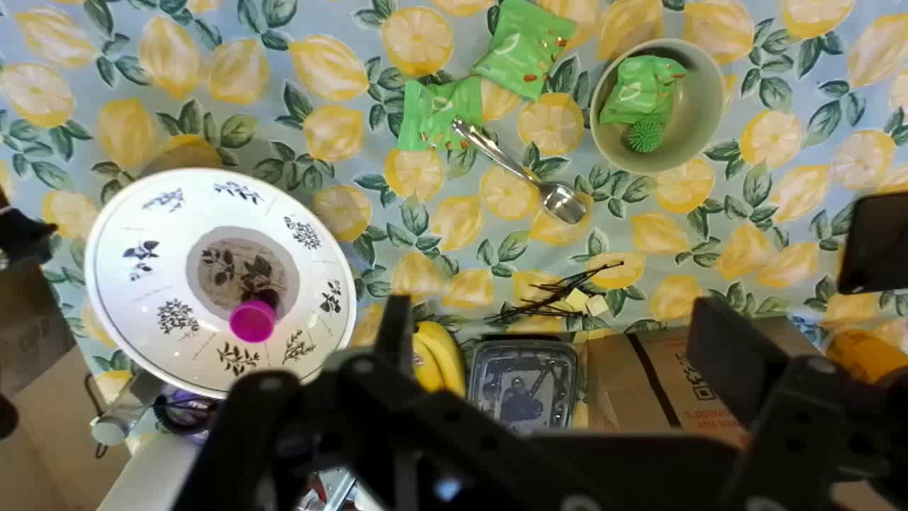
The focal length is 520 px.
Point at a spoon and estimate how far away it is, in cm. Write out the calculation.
Location: (514, 167)
Edges: (458, 119), (581, 218)
Apparent size = sqrt((581 - 458)^2 + (218 - 119)^2) = 158 px
True size ≈ 20.0 cm
Distance = focal length * true size / apparent size = 520 * 20.0 / 158 = 65.8 cm
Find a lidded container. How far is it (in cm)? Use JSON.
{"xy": [525, 386], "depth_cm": 72.8}
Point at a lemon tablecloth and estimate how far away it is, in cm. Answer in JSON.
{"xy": [773, 213], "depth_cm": 68.8}
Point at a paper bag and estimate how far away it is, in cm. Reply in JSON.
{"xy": [617, 384], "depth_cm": 67.7}
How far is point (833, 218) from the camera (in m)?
0.693
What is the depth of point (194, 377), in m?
0.715
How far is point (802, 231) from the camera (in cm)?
69.9
